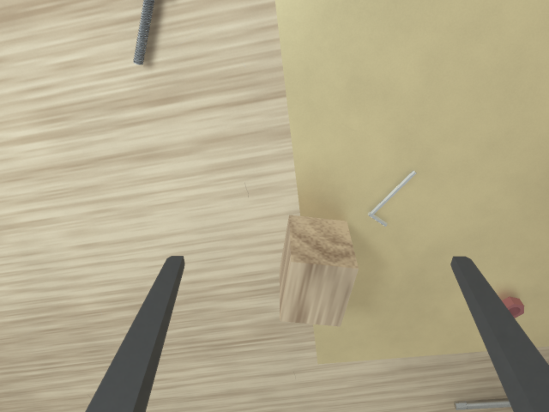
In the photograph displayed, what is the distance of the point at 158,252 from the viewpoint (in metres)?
0.318

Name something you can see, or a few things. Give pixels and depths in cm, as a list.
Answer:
- hex key (388,198): 28.6 cm
- screwdriver (481,403): 40.2 cm
- bolt (143,32): 22.2 cm
- nut (514,305): 33.4 cm
- block (316,271): 25.8 cm

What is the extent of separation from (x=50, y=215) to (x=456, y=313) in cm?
33.5

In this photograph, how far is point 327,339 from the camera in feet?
1.215

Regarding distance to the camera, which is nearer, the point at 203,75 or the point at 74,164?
the point at 203,75

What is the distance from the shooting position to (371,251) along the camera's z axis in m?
0.315

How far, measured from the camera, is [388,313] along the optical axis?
0.352 m

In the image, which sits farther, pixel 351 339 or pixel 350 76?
pixel 351 339

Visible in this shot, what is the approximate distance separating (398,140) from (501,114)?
0.064 m

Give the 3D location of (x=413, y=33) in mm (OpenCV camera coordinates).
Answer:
(78, -96, 230)

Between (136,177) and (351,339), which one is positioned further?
(351,339)

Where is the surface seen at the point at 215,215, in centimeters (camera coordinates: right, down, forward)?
(-4.3, 0.7, 29.9)

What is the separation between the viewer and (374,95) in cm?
24.9

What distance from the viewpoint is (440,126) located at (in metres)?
0.260

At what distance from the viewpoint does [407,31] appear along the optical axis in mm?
229

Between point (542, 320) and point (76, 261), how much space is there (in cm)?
39.3

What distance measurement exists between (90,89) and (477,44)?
9.00 inches

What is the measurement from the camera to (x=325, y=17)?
0.226 metres
